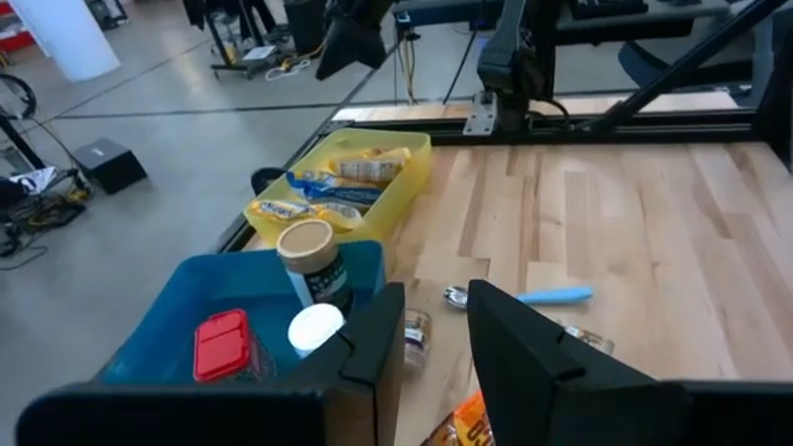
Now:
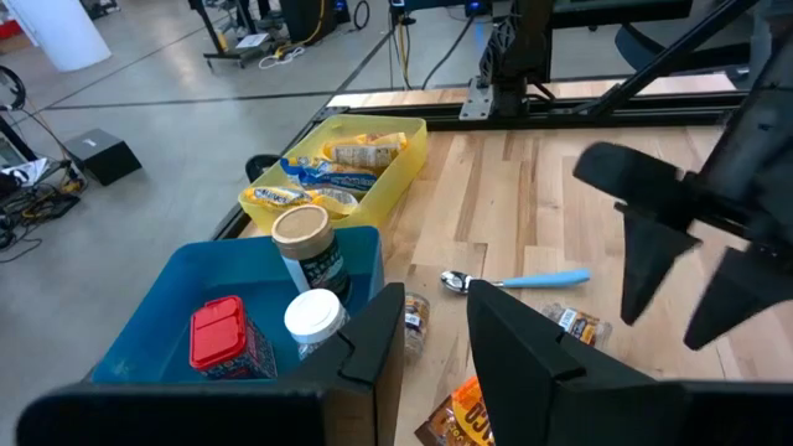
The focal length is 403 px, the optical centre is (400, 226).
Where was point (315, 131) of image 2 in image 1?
[320, 145]
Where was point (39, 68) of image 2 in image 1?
[49, 78]
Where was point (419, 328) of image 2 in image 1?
[421, 344]
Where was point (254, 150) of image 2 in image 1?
[259, 162]
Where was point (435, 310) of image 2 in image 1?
[437, 325]
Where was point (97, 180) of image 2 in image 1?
[103, 189]
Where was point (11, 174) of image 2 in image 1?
[19, 182]
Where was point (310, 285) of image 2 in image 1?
[314, 299]
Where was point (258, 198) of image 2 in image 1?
[263, 212]
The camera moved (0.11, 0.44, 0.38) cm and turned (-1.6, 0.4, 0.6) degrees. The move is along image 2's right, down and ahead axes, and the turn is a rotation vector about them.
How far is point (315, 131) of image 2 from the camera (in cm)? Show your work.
In image 1: (320, 145)
Lens distortion: small
Corrected for the turn = (320, 145) rotated by (1.6, -0.4, -0.6) degrees = (316, 134)
Parallax in y = 134 − 131 = 3 px, too small to triangulate
Depth by eye ≈ 68.0 cm
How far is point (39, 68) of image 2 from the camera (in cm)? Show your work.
In image 1: (49, 78)
Lens distortion: small
Corrected for the turn = (49, 78) rotated by (1.6, -0.4, -0.6) degrees = (39, 68)
Parallax in x = 39 − 39 = 0 px, too small to triangulate
Depth by eye ≈ 502.7 cm
